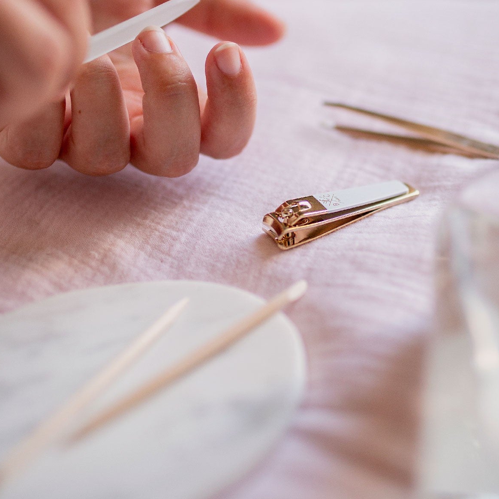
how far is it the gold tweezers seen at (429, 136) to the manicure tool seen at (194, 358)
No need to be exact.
173 mm

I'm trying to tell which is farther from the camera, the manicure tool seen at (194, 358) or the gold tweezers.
the gold tweezers

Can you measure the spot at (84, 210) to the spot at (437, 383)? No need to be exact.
148 mm

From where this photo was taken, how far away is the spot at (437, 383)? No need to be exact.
246 mm

